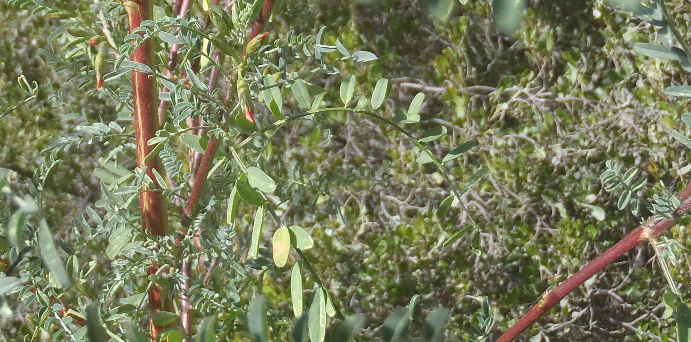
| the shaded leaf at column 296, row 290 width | 4 millimeters |
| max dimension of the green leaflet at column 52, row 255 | 17 millimeters |
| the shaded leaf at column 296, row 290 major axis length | 18 millimeters |
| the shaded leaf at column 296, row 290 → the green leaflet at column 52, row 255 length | 87 millimeters |
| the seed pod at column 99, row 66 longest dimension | 18 millimeters |
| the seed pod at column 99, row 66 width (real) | 4 millimeters |
